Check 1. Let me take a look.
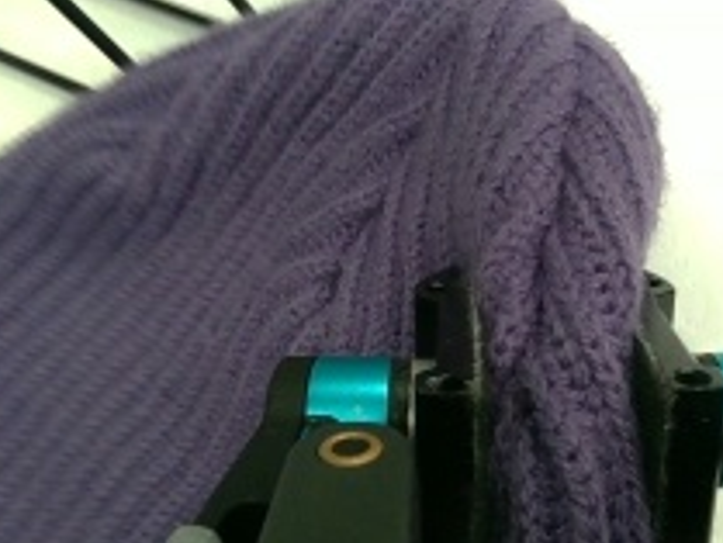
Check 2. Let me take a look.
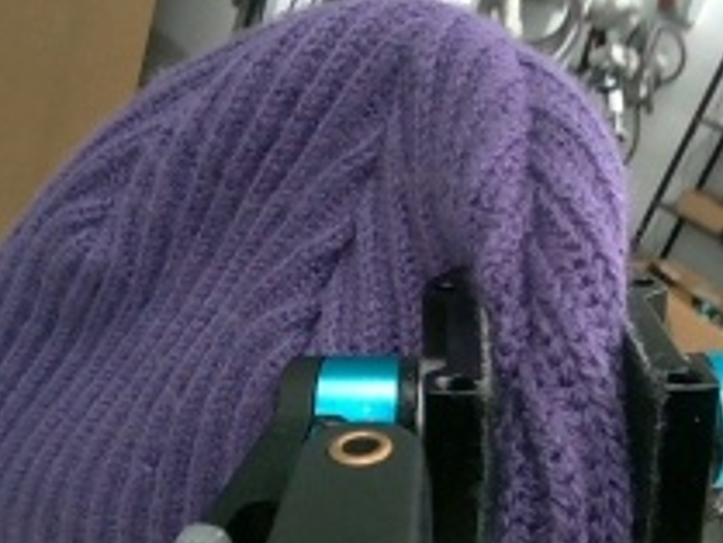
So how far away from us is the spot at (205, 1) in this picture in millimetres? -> 2185 mm
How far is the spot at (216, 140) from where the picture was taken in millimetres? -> 127 mm
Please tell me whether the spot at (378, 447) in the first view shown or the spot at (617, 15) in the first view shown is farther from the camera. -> The spot at (617, 15) in the first view shown
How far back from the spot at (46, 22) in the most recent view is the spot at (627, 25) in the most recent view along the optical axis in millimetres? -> 1384 mm
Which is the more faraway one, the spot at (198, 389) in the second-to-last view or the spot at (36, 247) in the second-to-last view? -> The spot at (36, 247) in the second-to-last view
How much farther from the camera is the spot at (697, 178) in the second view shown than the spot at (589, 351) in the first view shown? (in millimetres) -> 3099 mm
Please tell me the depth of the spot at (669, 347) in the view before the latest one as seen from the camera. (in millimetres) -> 79 mm
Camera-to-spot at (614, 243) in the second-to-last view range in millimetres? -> 87 mm
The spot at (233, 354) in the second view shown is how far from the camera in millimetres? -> 114 mm
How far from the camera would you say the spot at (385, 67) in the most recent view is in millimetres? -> 111 mm
